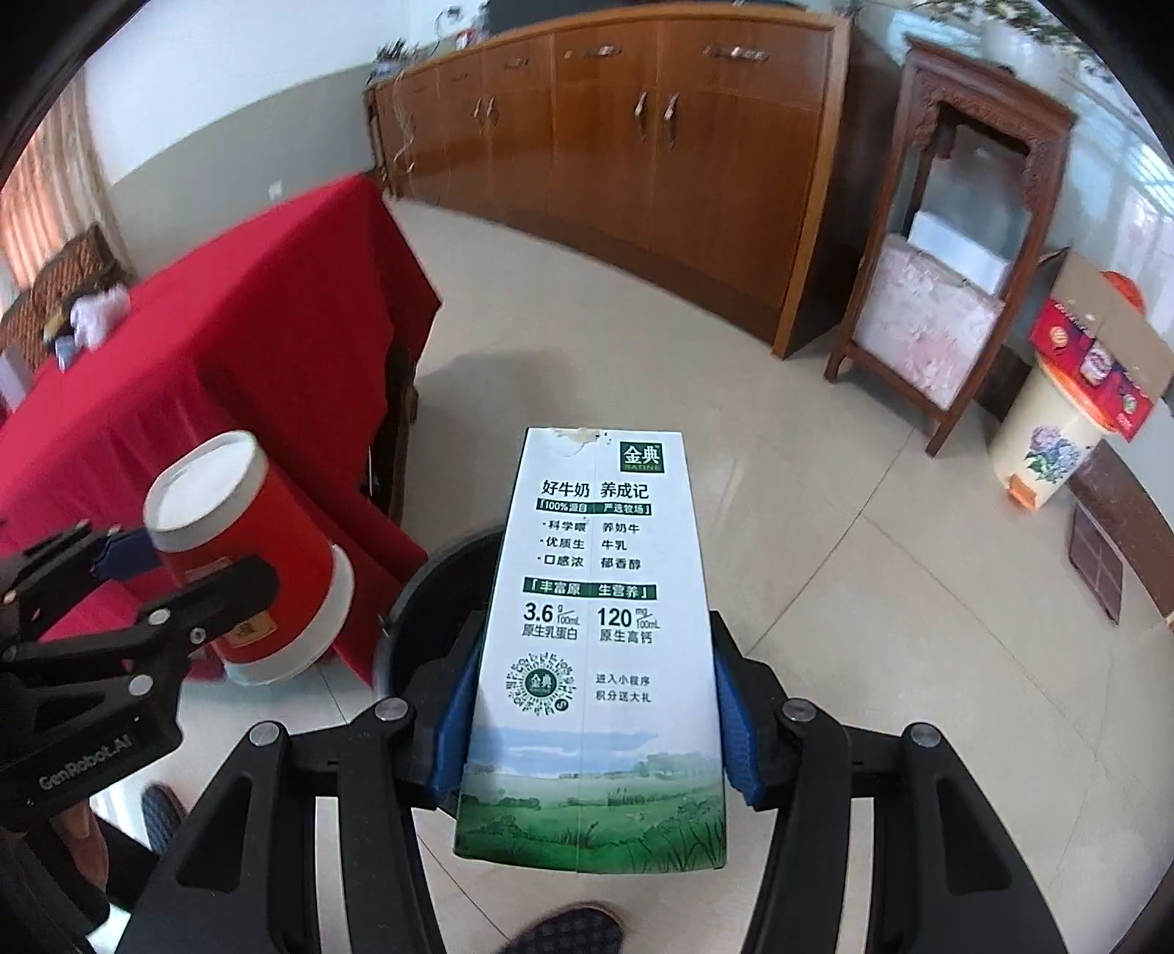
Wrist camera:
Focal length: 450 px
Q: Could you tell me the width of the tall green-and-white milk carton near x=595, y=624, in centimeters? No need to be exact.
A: roughly 5cm
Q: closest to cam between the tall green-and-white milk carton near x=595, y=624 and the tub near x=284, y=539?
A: the tall green-and-white milk carton
